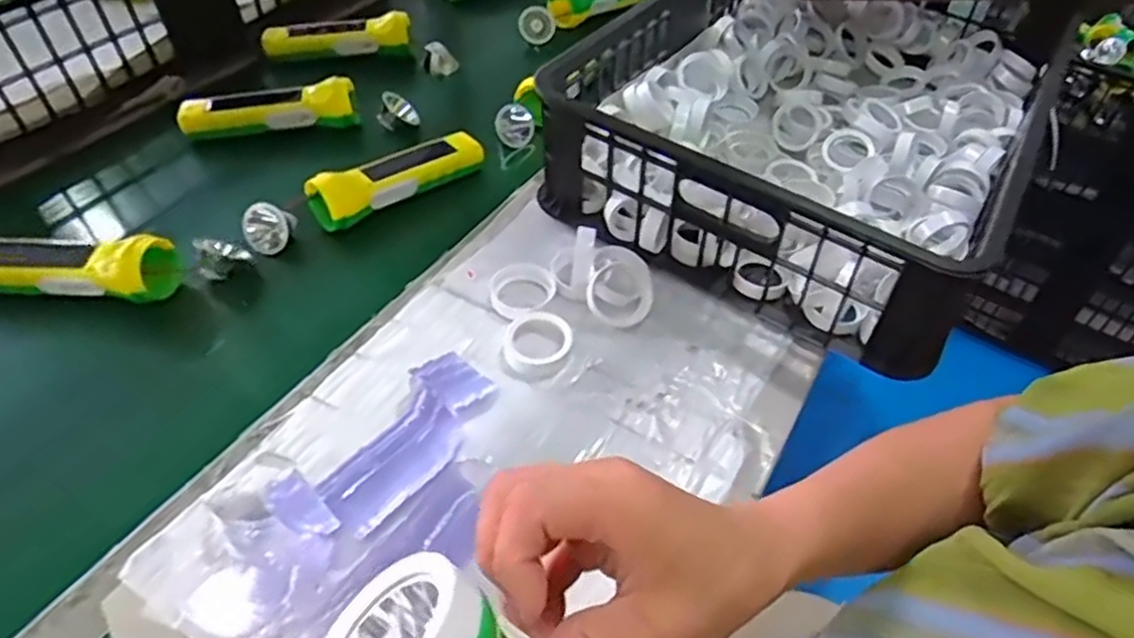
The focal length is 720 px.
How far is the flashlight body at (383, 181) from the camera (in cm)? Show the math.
Endpoints: (309, 208), (484, 151)
Physical size ≈ 17.5 cm
Size in pixels = √((484 − 309)² + (208 − 151)²) = 184 px
Distance = focal length × physical size ÷ size in pixels = 720 × 17.5 ÷ 184 = 68.5 cm
